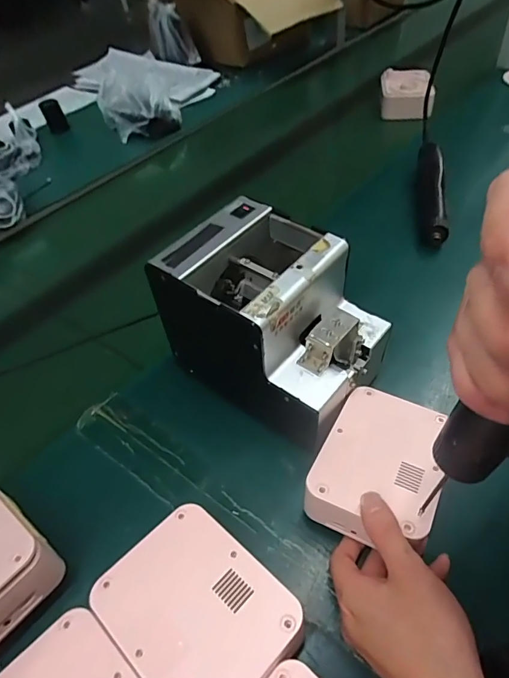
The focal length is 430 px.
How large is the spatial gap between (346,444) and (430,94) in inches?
31.28

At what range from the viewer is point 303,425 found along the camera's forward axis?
41.1 centimetres

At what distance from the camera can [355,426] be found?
1.198ft

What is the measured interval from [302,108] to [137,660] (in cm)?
110.3

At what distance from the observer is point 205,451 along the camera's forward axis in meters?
0.41

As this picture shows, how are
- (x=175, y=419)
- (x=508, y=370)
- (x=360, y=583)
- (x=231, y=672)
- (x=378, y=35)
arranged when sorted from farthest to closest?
(x=378, y=35)
(x=175, y=419)
(x=360, y=583)
(x=231, y=672)
(x=508, y=370)

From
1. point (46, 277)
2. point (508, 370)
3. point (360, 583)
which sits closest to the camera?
point (508, 370)

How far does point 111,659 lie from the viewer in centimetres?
26.2

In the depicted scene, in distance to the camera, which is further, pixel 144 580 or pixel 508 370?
pixel 144 580

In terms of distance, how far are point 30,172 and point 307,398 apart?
75.7 cm

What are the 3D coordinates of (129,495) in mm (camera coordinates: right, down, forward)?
(-114, 145, 392)

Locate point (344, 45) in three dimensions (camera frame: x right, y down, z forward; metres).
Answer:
(0.236, -0.740, 1.186)

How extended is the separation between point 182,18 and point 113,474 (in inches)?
42.27

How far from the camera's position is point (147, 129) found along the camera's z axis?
905 millimetres

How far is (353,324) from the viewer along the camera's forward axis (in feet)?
1.23

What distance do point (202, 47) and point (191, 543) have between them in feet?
3.79

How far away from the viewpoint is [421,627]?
0.23 meters

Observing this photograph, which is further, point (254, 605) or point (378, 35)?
point (378, 35)

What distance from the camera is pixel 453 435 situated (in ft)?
0.69

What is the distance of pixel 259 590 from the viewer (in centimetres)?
27.9

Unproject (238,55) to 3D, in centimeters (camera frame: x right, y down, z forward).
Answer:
(-3.3, -65.8, 110.8)

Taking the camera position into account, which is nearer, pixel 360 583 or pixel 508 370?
pixel 508 370

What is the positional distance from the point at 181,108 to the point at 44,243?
41.3 cm
